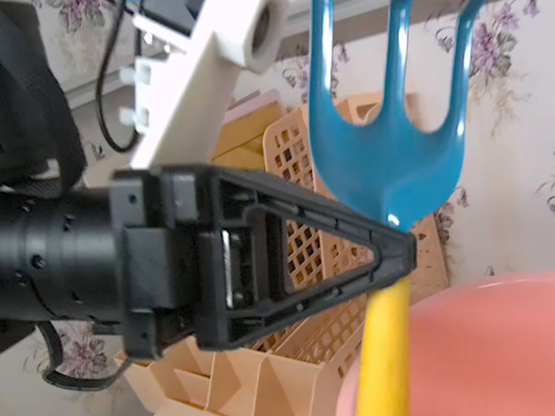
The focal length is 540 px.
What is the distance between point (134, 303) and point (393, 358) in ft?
0.353

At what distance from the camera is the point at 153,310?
201 mm

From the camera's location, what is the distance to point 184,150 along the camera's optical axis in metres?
0.241

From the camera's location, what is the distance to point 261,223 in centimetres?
22.6

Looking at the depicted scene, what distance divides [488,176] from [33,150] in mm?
531

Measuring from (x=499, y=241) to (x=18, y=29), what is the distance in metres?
0.580

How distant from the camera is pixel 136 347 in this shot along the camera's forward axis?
0.204m

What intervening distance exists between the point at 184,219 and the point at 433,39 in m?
0.496

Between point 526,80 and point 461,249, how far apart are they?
0.719ft

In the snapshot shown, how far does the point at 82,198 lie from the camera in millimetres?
242

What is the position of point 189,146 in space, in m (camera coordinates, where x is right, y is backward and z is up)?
(-0.035, -0.244, 0.022)

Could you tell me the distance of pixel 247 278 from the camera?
0.219 metres

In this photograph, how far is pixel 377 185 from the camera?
0.227m

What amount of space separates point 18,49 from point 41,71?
1.0cm

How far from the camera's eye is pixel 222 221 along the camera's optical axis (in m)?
0.210

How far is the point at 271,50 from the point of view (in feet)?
0.826

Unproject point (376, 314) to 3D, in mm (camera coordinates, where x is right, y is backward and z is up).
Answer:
(44, -229, -44)

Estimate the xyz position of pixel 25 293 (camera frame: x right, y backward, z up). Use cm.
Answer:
(-10.3, -23.6, -3.5)
